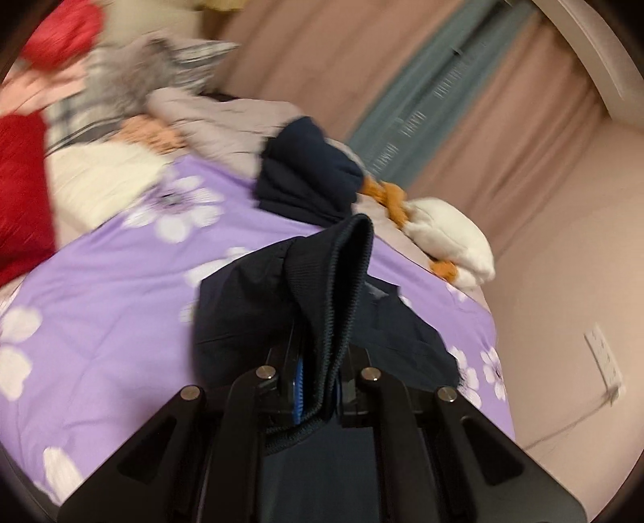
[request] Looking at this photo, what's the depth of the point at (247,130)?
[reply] It's 0.795 metres away.
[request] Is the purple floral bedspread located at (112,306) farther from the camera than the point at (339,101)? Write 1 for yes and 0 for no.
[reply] 0
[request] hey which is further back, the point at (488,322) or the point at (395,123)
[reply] the point at (395,123)
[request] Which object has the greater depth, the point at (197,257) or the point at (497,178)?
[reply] The point at (497,178) lies farther out.
